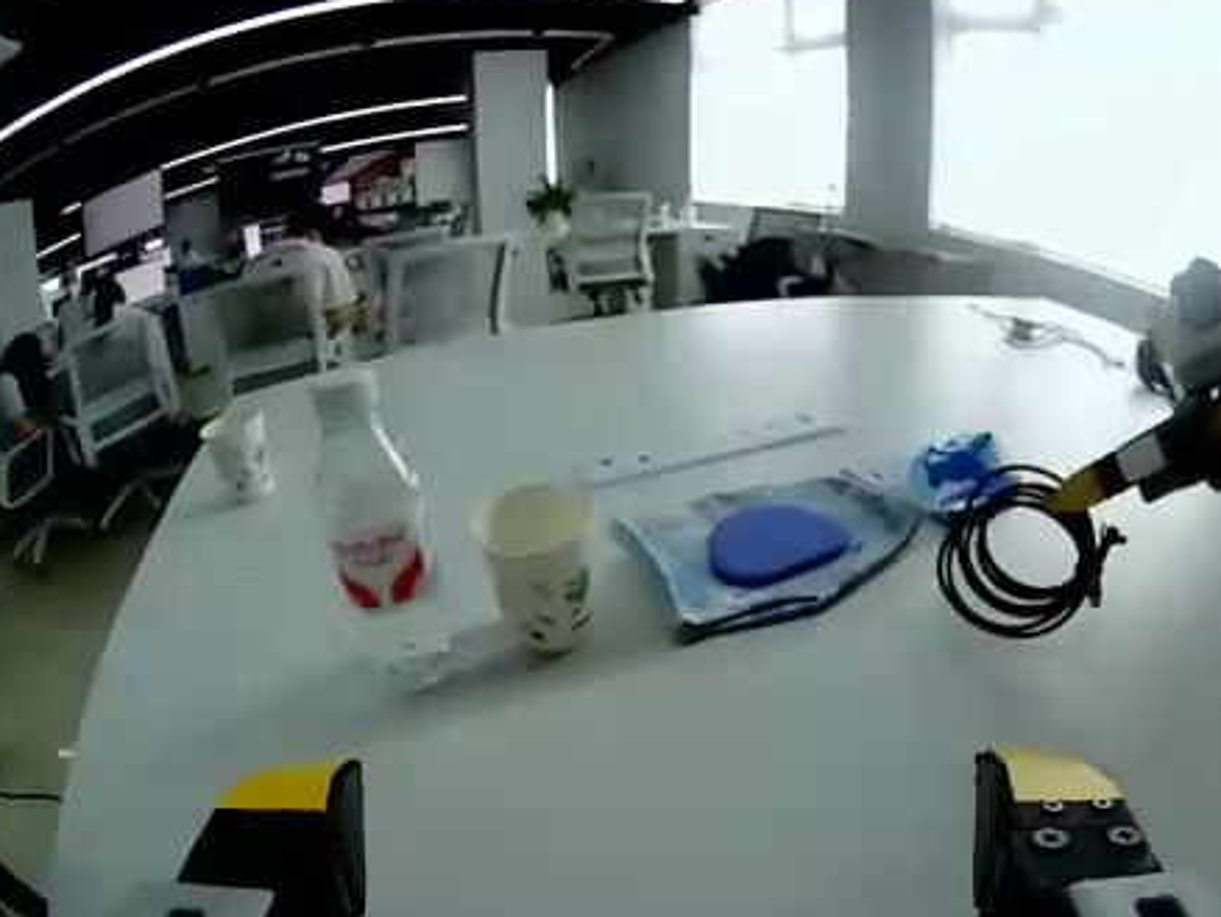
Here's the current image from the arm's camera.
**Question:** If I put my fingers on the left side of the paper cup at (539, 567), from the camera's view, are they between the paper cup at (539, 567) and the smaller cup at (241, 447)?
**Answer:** Yes.

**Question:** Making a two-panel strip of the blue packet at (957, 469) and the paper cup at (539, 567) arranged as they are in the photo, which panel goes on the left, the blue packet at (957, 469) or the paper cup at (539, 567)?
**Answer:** The paper cup.

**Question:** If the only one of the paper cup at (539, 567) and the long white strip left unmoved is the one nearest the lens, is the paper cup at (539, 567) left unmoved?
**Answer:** Yes.

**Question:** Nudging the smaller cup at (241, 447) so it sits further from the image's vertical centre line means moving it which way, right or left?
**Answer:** Left.

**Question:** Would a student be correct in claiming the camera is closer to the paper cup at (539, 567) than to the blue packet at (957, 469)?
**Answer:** Yes.

